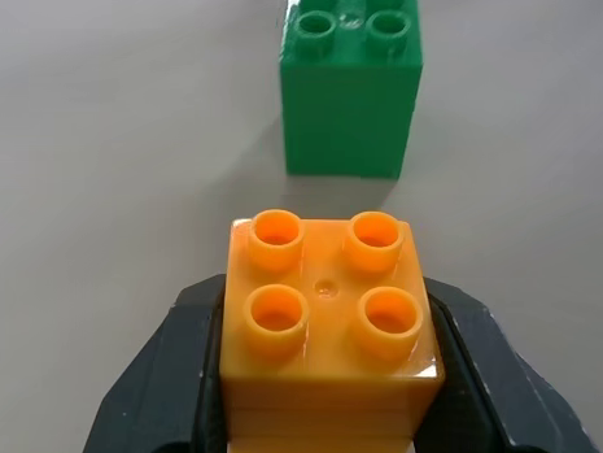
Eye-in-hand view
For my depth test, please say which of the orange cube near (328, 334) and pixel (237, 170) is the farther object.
Pixel (237, 170) is further away.
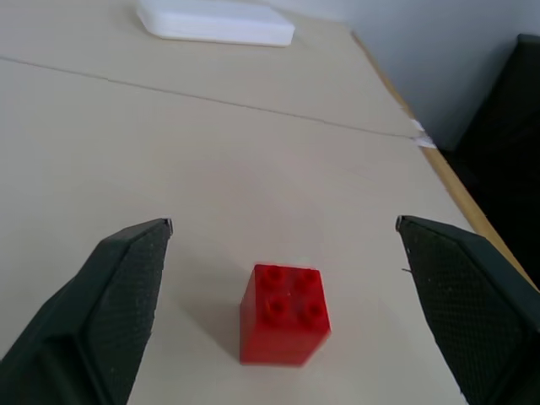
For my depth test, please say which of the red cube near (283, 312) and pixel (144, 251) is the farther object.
The red cube near (283, 312) is further away.
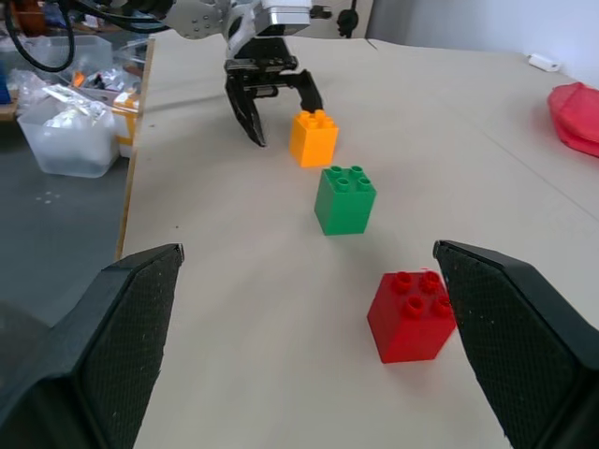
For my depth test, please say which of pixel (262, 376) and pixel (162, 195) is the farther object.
Pixel (162, 195) is further away.
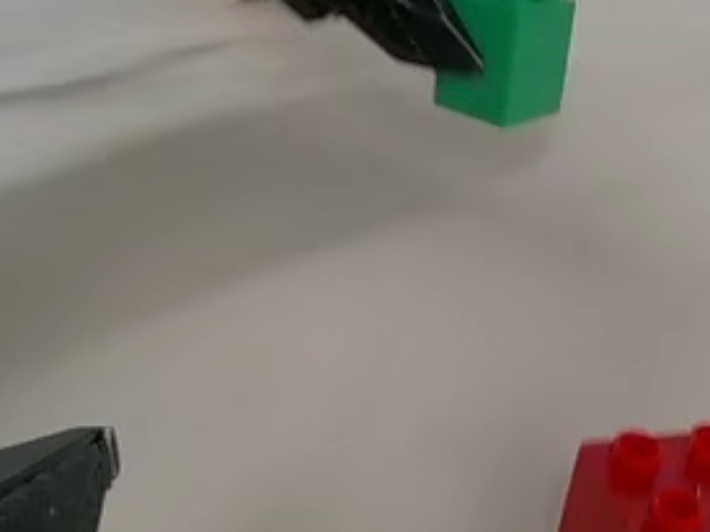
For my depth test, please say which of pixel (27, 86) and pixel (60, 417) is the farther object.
Pixel (27, 86) is further away.
